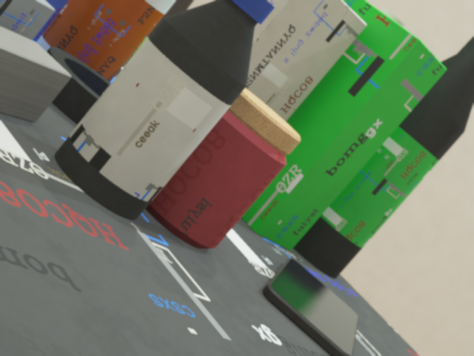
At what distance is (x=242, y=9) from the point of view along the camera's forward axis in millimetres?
540

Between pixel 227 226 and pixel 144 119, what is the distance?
115mm

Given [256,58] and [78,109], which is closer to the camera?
[78,109]

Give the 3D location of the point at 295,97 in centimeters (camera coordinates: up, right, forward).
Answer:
(6.8, 5.0, 79.7)

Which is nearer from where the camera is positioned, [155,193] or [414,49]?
[155,193]

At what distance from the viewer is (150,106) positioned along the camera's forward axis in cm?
53.3

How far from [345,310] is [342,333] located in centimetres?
8.3

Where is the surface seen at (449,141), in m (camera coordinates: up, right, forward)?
(0.034, 0.197, 0.870)

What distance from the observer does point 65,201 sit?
502 mm

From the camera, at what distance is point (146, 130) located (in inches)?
21.06

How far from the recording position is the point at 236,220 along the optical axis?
2.035ft

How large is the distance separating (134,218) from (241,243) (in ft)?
0.600

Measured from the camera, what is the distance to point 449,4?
4.023 m

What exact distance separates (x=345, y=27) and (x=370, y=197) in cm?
17.1

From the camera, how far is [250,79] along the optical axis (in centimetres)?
75.9

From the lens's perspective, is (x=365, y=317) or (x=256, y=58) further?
(x=365, y=317)

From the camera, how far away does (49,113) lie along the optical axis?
0.646 meters
